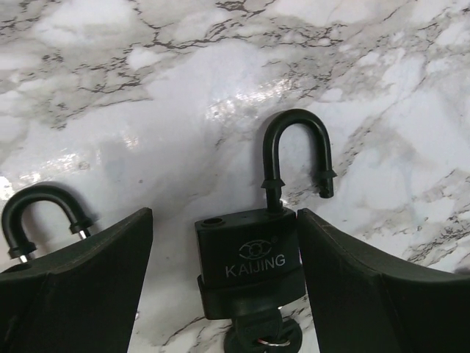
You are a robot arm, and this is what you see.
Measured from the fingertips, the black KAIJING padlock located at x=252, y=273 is 0.03 metres away.
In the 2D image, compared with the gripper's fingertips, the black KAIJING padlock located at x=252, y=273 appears lower.
